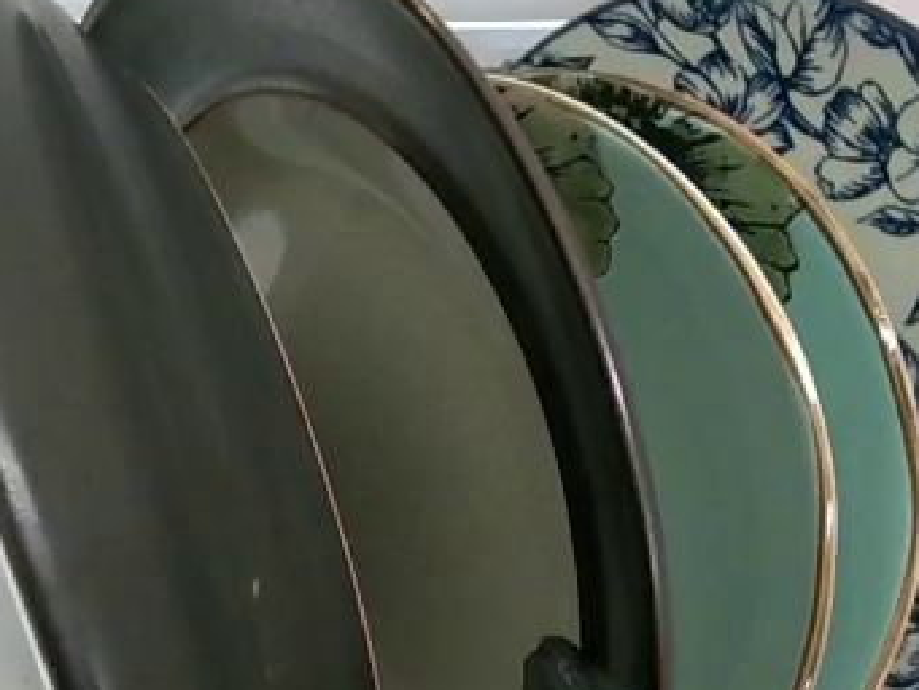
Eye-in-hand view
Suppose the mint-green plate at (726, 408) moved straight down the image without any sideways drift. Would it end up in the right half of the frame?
yes

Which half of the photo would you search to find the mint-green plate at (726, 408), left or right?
right

